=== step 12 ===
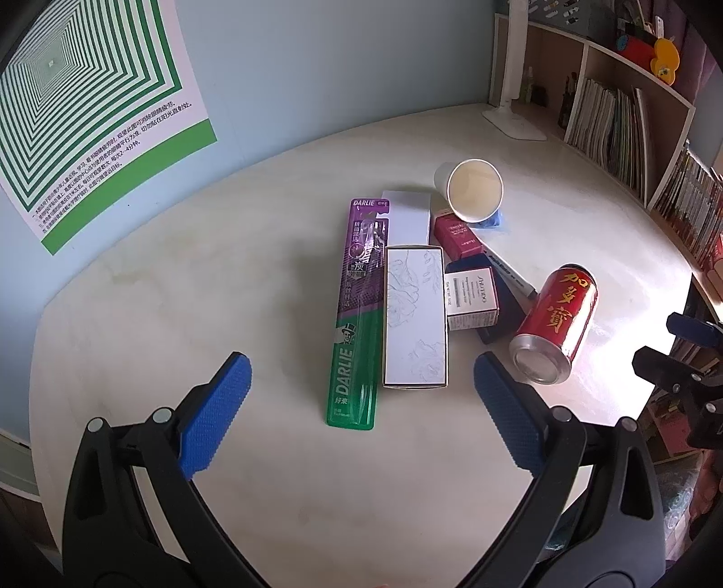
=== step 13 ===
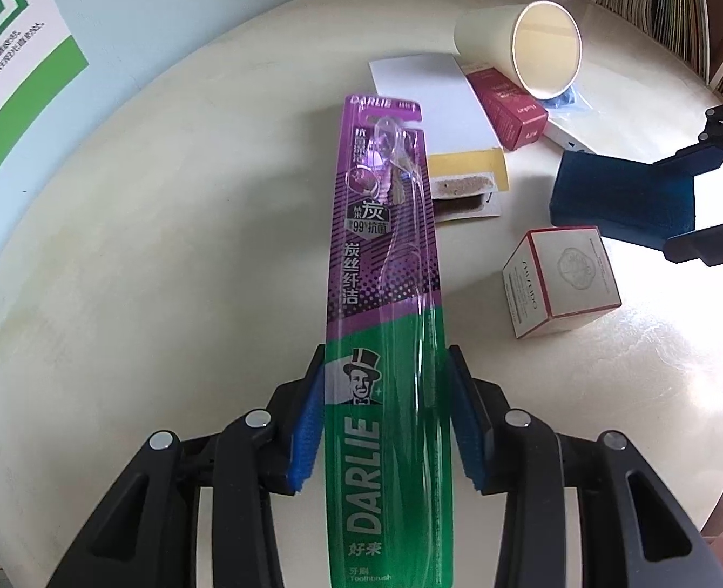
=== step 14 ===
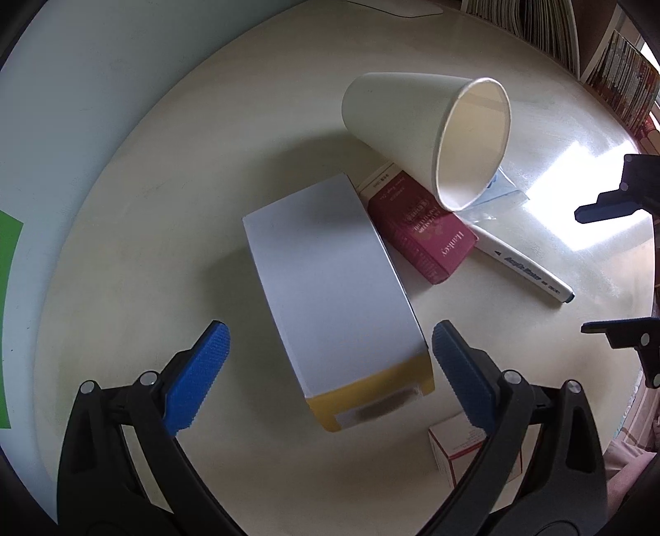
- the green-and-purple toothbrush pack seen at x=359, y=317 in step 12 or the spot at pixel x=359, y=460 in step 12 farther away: The green-and-purple toothbrush pack seen at x=359, y=317 in step 12.
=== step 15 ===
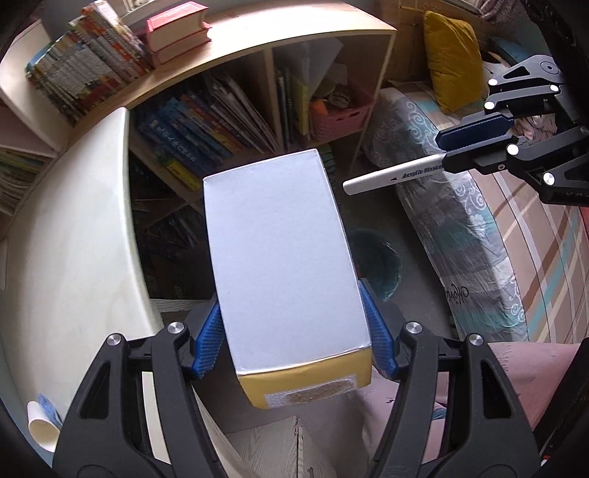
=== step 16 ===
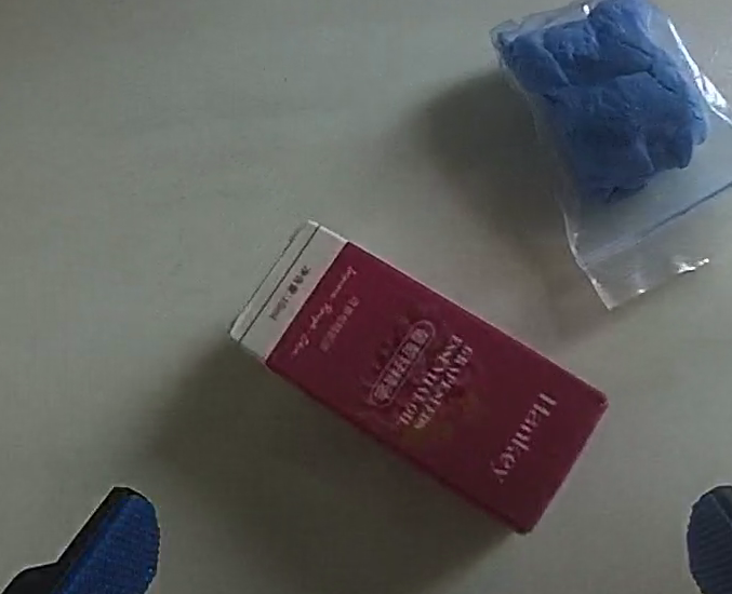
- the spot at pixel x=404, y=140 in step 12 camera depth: 48 centimeters.
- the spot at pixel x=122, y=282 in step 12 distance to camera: 34 centimeters.
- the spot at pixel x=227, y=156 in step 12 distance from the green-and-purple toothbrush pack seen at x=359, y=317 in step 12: 42 centimeters.
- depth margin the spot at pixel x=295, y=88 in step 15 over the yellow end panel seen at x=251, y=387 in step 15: 34 centimeters.
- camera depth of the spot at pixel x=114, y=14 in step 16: 19 centimeters.
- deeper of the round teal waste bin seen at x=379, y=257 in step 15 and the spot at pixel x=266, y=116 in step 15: The round teal waste bin seen at x=379, y=257 in step 15.
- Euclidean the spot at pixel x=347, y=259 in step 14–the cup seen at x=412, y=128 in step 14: 6 centimeters.
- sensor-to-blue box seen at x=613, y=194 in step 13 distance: 13 centimeters.
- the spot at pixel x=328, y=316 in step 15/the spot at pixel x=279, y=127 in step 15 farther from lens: The spot at pixel x=279, y=127 in step 15.
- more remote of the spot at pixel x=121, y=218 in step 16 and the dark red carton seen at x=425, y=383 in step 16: The spot at pixel x=121, y=218 in step 16.
